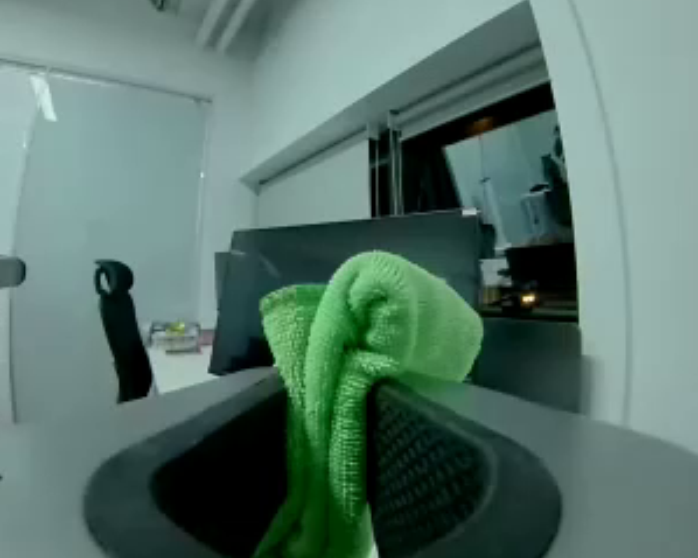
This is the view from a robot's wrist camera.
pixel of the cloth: x=372, y=321
